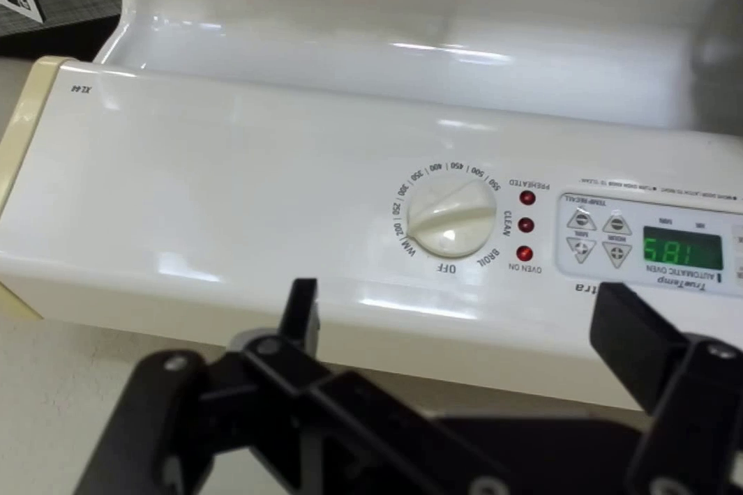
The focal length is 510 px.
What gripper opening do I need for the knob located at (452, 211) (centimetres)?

Close to 5.1 centimetres.

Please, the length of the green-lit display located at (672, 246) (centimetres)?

About 4.4 centimetres.

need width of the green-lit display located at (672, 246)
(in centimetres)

About 2.1 centimetres.

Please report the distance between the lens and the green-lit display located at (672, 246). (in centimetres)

Looks like 30.0 centimetres.

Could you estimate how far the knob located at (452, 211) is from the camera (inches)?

Estimated at 12.0 inches.

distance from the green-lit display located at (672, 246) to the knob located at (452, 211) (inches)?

~5.1 inches

